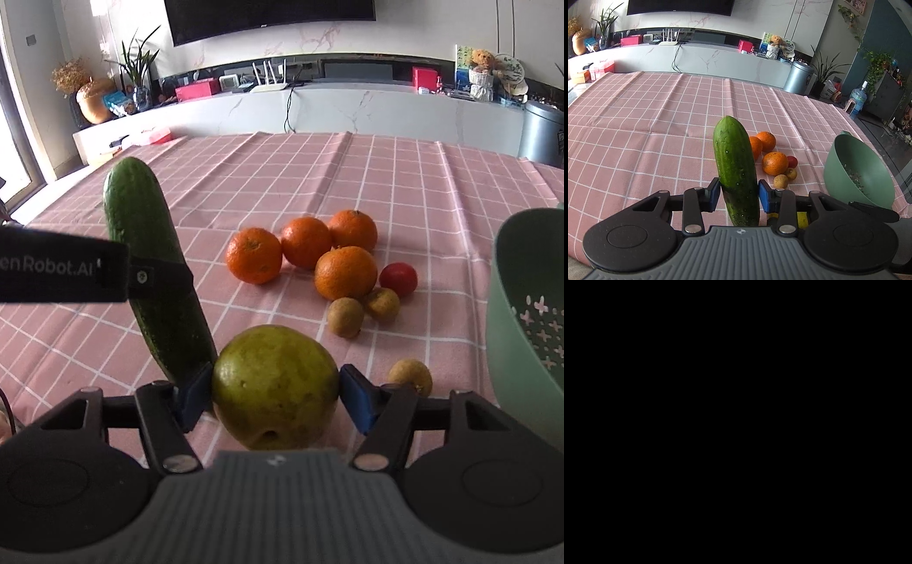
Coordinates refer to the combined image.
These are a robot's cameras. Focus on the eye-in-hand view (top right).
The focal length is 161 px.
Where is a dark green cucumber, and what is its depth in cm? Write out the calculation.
Pixel: (735, 163)
Opposite edges: (718, 175), (755, 168)
Apparent size = sqrt((755 - 718)^2 + (175 - 168)^2) = 38 px
Physical size: about 3.2 cm
Distance = focal length * physical size / apparent size = 161 * 3.2 / 38 = 13.6 cm
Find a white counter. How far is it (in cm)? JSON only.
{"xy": [718, 62], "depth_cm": 154.3}
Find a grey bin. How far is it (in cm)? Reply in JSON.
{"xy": [799, 80], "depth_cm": 153.4}
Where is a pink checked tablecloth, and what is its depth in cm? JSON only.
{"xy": [654, 133], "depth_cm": 29.4}
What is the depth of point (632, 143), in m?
0.261
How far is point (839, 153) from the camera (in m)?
0.344
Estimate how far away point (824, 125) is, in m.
0.503
